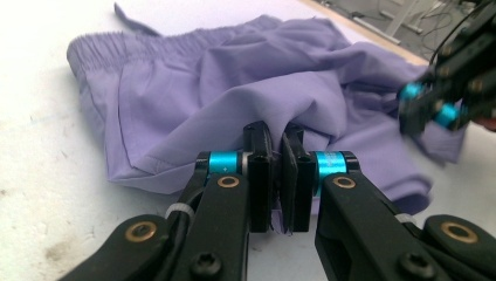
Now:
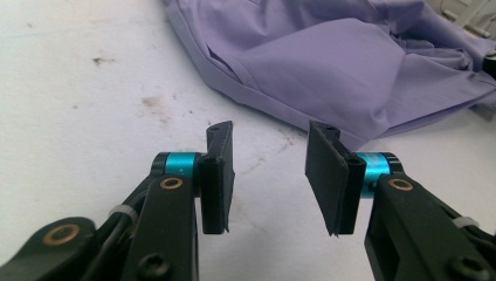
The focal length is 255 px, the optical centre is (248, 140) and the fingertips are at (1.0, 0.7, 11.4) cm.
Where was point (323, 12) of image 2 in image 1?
[264, 73]
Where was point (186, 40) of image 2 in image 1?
[104, 146]
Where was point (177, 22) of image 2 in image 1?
[93, 122]
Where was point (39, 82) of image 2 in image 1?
out of view
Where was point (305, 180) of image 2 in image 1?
out of view
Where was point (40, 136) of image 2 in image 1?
out of view
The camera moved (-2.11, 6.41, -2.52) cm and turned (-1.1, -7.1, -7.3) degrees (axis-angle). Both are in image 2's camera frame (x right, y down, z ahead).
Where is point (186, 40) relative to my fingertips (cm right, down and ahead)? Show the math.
In image 1: (104, 146)
Lens distortion: small
With the camera's turn undone = (104, 146) rotated by (1.1, 7.1, 7.3) degrees = (144, 126)
Parallax in y = 126 - 40 = 86 px
Pixels from centre = 126 - 140 = -14 px
Depth = (focal length * move down - pixels from centre * move ahead) / parallax = (255 * 6.41 - (-14) * (-2.52)) / 86 = (1634.55 - 35.28) / 86 = 1599.27 / 86 = 18.6 cm
Right of the camera = (x - centre x) * depth / focal length = (186 - 248) * 18.6 / 255 = -4.5 cm
Down from the camera = (y - centre y) * depth / focal length = (40 - 140) * 18.6 / 255 = -7.3 cm
Offset = (right, down, depth) - fingertips = (-4.5, -7.3, 18.6) - (1.0, 0.7, 11.4) = (-5.5, -8.0, 7.2) cm
Between the fingers? no
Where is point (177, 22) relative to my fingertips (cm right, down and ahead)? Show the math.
In image 1: (93, 122)
Lens distortion: small
With the camera's turn undone = (93, 122) rotated by (1.1, 7.1, 7.3) degrees = (137, 102)
Parallax in y = 102 - 22 = 80 px
Pixels from centre = 102 - 140 = -38 px
Depth = (focal length * move down - pixels from centre * move ahead) / parallax = (255 * 6.41 - (-38) * (-2.52)) / 80 = (1634.55 - 95.76) / 80 = 1538.79 / 80 = 19.2 cm
Right of the camera = (x - centre x) * depth / focal length = (177 - 248) * 19.2 / 255 = -5.3 cm
Down from the camera = (y - centre y) * depth / focal length = (22 - 140) * 19.2 / 255 = -8.9 cm
Offset = (right, down, depth) - fingertips = (-5.3, -8.9, 19.2) - (1.0, 0.7, 11.4) = (-6.3, -9.6, 7.8) cm
Between the fingers? no
